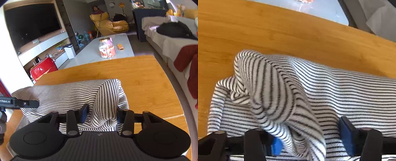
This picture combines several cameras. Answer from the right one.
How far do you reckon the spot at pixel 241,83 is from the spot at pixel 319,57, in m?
The distance is about 0.156m.
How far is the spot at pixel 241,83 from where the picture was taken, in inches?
Looks like 6.4in.
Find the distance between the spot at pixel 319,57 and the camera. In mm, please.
I'd say 289mm.
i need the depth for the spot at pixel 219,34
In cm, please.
About 24.7cm.
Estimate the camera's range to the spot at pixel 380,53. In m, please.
About 0.370m from the camera.
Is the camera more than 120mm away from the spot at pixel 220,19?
yes
